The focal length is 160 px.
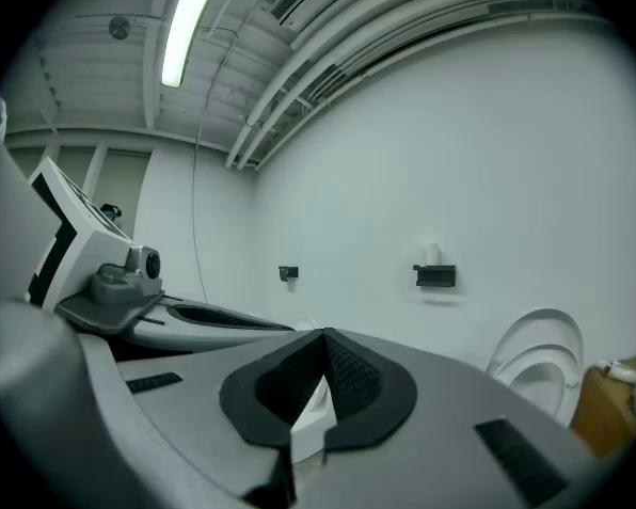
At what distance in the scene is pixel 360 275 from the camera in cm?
94.5

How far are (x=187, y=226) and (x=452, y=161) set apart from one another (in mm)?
2669

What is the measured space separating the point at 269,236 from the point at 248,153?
115.1 cm

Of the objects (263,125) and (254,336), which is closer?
(254,336)

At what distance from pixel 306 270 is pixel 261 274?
96.1cm

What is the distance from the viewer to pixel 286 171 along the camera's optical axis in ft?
5.45

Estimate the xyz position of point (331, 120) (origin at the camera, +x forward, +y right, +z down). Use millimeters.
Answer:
(1165, 109, -1187)

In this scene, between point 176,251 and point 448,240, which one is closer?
point 448,240

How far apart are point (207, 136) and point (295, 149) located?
150.0cm

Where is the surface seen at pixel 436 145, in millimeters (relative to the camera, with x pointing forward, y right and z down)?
(594, 594, -546)

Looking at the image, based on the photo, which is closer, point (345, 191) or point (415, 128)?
point (415, 128)

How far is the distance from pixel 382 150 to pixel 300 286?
1198 mm

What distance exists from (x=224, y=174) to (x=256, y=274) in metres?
1.59

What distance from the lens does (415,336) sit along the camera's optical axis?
680 mm

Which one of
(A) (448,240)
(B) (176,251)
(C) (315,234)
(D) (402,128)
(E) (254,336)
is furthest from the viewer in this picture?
(B) (176,251)

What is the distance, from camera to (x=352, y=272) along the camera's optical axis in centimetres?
98.9

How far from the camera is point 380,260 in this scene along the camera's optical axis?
850 mm

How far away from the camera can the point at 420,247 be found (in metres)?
0.69

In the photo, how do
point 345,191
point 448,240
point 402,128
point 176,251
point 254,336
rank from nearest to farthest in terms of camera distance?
point 254,336 < point 448,240 < point 402,128 < point 345,191 < point 176,251

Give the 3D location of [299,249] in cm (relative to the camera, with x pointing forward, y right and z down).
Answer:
(142.2, -16.6, -4.7)

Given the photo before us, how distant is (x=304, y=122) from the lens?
53.18 inches

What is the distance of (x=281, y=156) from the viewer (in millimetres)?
1801

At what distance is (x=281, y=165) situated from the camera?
69.56 inches
